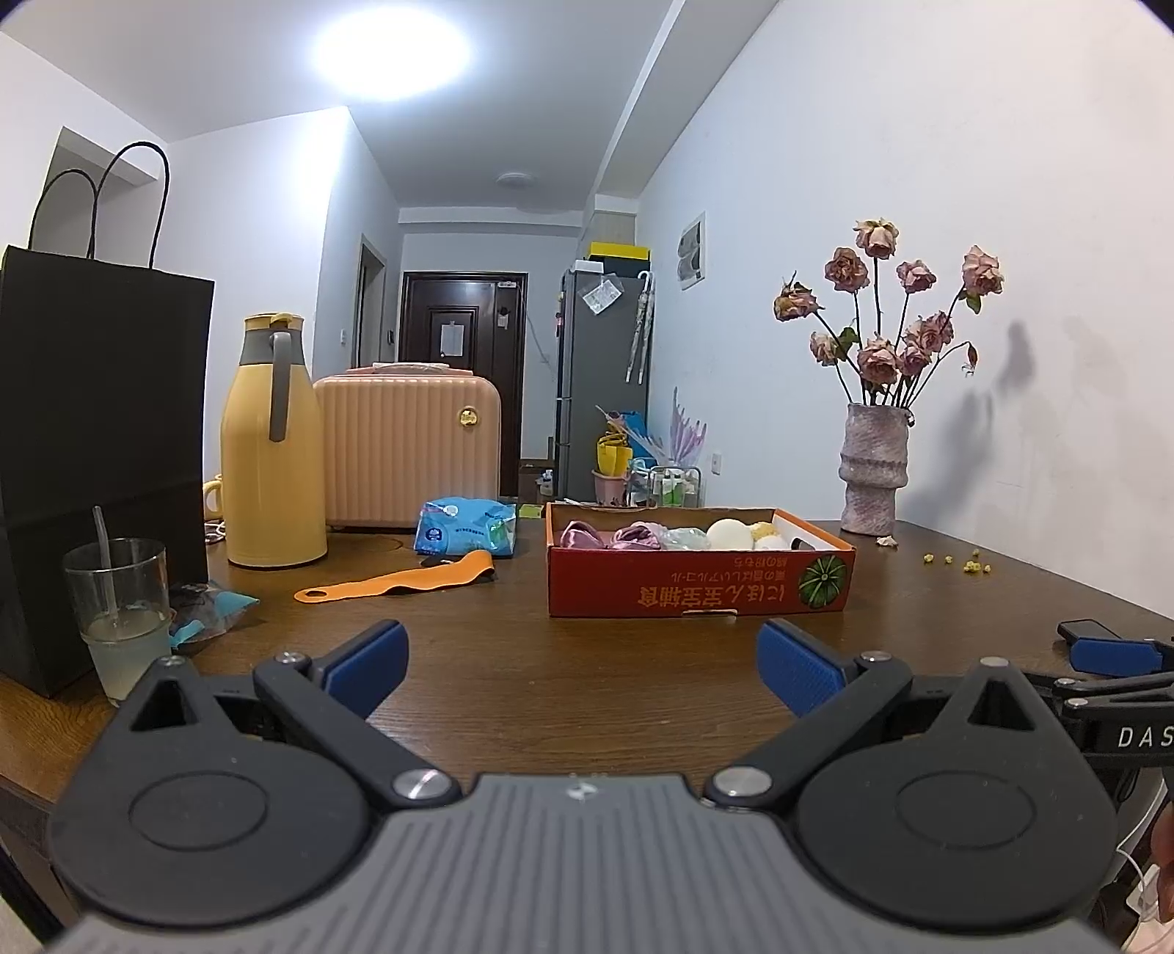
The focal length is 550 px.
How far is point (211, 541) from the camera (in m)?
0.662
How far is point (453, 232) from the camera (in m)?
4.674
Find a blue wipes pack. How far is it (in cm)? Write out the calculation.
Pixel: (467, 525)
Opposite edges: (416, 528), (515, 528)
Apparent size = 515 - 416 = 99 px
Physical size ≈ 13.2 cm
Distance = focal length * physical size / apparent size = 550 * 13.2 / 99 = 73.3 cm
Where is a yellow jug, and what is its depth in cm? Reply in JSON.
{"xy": [272, 448], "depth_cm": 56.4}
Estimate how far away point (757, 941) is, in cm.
3.4
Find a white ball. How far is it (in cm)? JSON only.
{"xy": [728, 534], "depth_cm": 65.2}
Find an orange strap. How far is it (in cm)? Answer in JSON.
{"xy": [397, 584], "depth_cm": 56.8}
